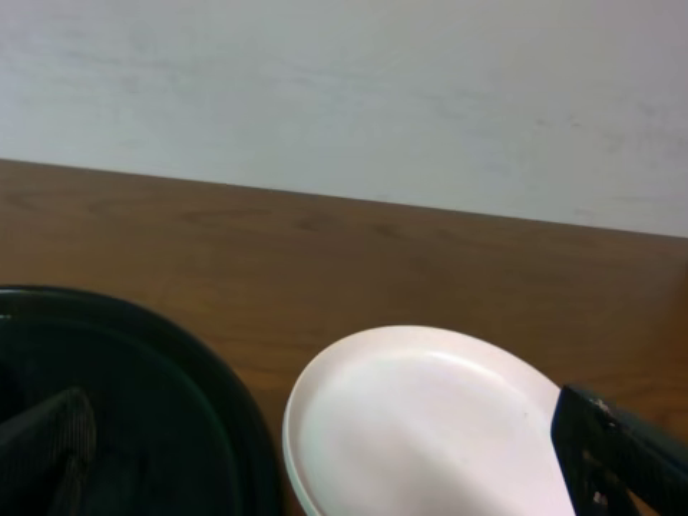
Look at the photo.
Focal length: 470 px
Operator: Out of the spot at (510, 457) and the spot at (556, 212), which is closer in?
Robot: spot at (510, 457)
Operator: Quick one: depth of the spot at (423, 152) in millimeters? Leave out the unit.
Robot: 593
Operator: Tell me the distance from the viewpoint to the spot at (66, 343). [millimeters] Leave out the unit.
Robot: 315
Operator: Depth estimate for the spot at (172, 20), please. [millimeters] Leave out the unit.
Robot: 501
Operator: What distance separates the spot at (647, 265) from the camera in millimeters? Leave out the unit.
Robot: 575
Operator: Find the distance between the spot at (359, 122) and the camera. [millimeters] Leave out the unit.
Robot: 570
